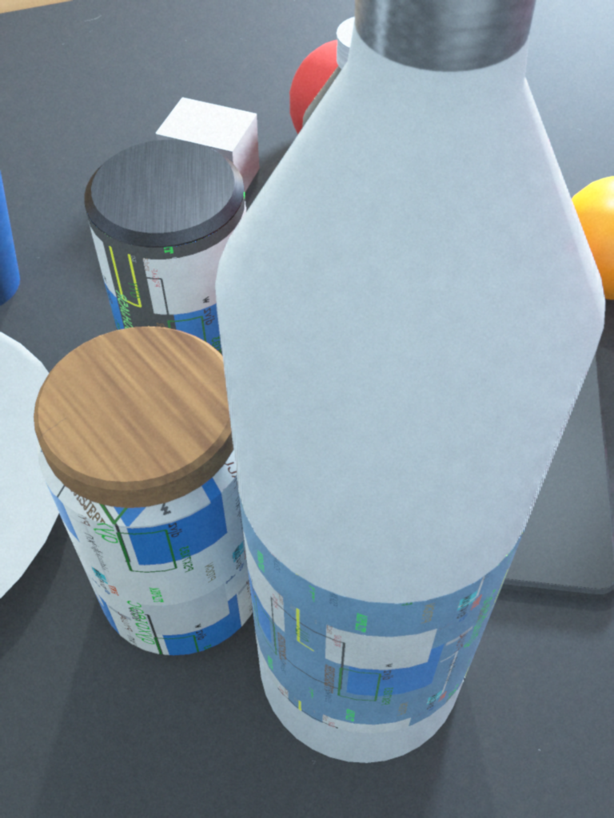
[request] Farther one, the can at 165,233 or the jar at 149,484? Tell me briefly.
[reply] Looks like the can.
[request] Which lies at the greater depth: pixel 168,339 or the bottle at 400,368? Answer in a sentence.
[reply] Pixel 168,339 is farther.
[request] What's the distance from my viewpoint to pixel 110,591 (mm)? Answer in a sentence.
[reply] I'd say 345 millimetres.
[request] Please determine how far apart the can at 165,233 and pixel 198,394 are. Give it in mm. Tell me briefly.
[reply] About 119 millimetres.
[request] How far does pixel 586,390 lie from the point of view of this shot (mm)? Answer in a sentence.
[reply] I'd estimate 468 millimetres.
